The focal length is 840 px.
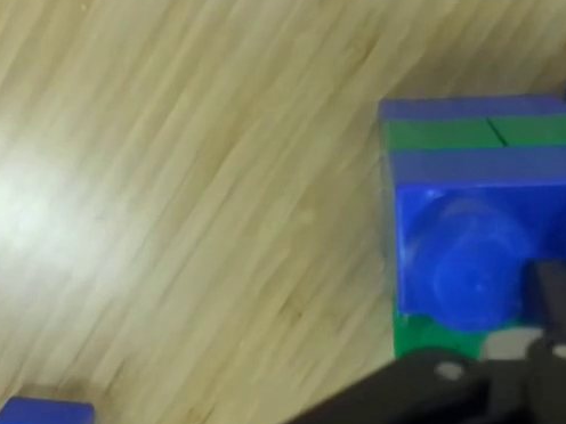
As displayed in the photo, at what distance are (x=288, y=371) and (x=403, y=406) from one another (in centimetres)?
22.0

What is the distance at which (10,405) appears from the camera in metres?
0.329

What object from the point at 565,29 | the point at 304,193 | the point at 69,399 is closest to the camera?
the point at 565,29

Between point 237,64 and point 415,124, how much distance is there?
7.5 centimetres

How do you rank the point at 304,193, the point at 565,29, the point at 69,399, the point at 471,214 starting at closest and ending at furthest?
the point at 471,214
the point at 565,29
the point at 304,193
the point at 69,399

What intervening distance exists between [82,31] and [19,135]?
0.043 meters

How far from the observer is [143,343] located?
1.072ft

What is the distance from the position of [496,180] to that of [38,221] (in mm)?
190

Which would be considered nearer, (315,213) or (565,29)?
(565,29)

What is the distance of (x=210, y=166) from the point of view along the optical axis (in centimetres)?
30.3

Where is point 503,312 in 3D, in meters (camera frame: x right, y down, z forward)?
(0.045, 0.021, 0.166)

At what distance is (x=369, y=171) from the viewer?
0.979 feet

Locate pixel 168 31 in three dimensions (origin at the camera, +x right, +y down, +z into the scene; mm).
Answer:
(-37, -60, 290)

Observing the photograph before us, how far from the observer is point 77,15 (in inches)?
11.48

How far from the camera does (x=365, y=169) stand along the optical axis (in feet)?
0.978

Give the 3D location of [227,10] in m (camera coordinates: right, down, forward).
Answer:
(-0.018, -0.067, 0.286)

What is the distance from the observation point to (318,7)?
28.3 centimetres

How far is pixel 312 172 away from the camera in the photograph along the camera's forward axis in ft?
0.987

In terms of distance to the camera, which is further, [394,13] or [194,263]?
[194,263]

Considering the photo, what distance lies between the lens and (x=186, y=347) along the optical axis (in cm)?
32.6

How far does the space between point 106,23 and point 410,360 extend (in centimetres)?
20.5

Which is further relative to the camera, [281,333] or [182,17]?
[281,333]

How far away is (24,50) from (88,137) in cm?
3.4
